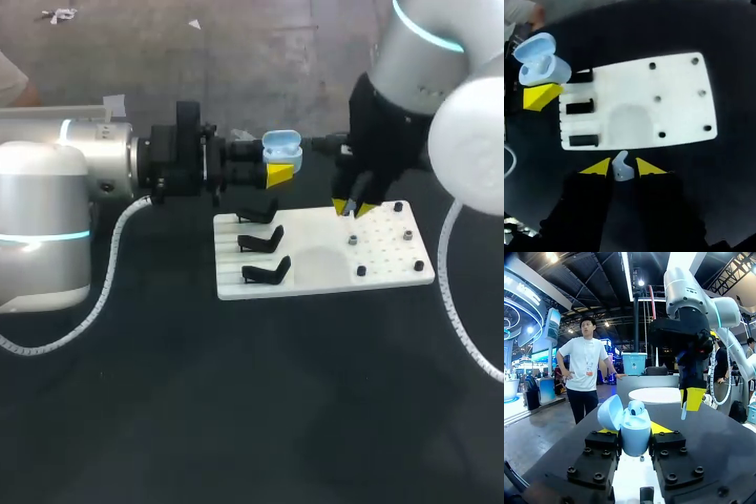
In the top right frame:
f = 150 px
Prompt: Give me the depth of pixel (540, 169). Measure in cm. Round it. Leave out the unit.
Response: 29

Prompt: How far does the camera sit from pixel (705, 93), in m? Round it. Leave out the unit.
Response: 0.22

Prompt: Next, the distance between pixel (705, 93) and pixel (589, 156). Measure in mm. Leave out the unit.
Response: 238

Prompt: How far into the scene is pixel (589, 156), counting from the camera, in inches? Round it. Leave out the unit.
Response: 11

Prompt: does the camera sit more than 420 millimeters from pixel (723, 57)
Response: No.

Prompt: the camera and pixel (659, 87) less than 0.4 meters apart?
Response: Yes.

